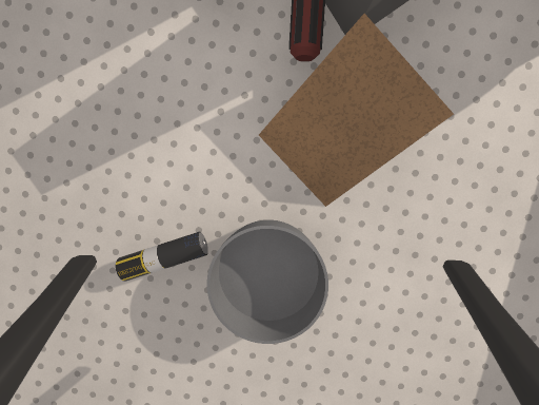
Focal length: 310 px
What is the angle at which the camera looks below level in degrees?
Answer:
85
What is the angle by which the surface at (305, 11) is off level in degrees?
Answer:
6
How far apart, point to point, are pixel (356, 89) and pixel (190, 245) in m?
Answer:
0.117
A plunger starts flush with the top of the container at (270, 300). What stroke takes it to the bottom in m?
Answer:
0.021
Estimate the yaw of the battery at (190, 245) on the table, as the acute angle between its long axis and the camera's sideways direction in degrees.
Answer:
18
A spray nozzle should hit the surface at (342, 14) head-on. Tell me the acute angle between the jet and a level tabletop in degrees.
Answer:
0
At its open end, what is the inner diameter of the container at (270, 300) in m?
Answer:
0.059
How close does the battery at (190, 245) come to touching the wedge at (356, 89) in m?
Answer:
0.063
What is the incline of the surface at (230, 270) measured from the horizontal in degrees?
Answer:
0
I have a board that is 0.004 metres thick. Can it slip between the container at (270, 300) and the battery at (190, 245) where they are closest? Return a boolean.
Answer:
True
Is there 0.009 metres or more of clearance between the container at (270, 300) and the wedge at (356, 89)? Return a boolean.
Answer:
True
